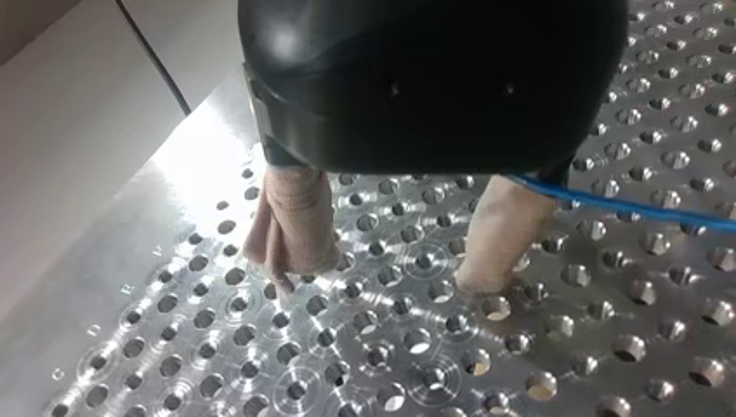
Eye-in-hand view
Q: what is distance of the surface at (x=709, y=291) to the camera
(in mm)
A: About 162mm from the camera.
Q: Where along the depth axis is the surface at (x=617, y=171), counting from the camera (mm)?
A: Approximately 198mm.
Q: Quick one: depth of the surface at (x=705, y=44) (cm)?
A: Estimated at 22.9cm.
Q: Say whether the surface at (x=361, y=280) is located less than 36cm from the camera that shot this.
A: Yes.
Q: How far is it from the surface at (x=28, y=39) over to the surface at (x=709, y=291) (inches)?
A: approx 101.7in
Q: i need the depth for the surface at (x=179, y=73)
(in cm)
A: It's roughly 164.2cm from the lens.
